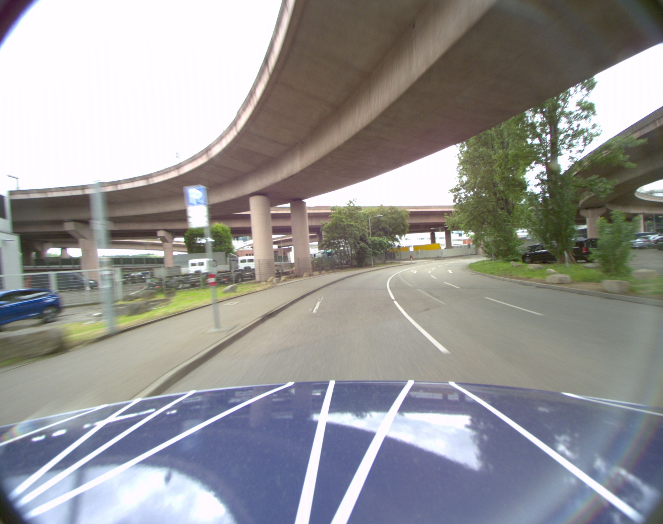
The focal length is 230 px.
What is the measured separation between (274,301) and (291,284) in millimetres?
6839

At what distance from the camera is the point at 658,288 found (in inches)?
336

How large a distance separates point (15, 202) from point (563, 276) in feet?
202

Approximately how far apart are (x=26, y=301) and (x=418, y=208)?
65.0 m

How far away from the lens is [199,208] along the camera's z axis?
199 inches

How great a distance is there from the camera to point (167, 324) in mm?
6570

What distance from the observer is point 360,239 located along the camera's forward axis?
125 feet

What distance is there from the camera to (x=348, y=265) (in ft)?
141

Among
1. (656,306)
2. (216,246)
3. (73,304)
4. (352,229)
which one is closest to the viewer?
(656,306)

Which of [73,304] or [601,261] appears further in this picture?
[73,304]

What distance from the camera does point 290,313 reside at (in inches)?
309

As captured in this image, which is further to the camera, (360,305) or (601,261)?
(601,261)

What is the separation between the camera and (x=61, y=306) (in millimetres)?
10880

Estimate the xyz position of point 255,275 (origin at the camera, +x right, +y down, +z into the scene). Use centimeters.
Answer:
(-711, 99, 2154)

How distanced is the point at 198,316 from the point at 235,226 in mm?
55485

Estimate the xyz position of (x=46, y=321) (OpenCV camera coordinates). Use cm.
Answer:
(-1239, 246, 1007)

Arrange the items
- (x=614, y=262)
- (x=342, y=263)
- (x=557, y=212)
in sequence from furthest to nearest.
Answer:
(x=342, y=263) > (x=557, y=212) > (x=614, y=262)

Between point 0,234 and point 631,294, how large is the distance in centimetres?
4648

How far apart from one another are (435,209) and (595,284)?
56.5 m

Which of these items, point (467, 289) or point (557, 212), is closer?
point (467, 289)

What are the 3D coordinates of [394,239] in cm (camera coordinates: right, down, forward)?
(1395, -565, 5260)

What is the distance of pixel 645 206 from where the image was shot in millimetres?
73218

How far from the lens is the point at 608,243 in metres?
10.5
